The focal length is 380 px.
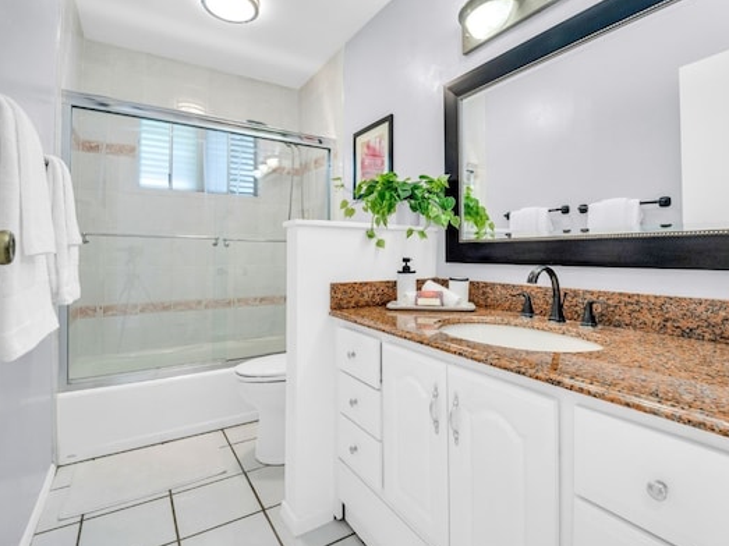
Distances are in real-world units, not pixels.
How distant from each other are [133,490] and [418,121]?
2.16m

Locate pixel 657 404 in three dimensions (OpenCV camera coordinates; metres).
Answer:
(0.43, 0.19, 0.54)

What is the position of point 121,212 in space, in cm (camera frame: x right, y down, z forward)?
(-159, -40, 261)

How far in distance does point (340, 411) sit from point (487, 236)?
92 centimetres

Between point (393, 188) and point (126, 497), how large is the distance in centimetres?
171

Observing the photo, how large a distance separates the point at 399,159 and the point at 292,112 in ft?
5.82

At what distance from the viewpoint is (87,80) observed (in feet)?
8.88

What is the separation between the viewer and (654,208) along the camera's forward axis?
1.05m

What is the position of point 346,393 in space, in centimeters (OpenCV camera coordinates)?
(-6, 44, 140)

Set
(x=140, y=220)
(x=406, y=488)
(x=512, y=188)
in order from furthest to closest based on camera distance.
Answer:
(x=140, y=220), (x=512, y=188), (x=406, y=488)

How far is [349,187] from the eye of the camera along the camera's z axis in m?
2.68

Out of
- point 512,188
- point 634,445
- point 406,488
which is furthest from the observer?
point 512,188

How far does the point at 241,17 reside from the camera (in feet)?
7.56

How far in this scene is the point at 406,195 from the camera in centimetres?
163

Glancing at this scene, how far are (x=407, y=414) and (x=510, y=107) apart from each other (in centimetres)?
122

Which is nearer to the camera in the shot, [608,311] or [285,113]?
[608,311]

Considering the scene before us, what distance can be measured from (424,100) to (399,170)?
1.23 feet

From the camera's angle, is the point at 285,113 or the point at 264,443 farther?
the point at 285,113

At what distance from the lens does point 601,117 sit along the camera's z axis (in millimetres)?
1182

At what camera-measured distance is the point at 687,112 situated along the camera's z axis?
0.98 meters

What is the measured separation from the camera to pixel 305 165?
3074mm

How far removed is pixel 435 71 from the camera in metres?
1.85
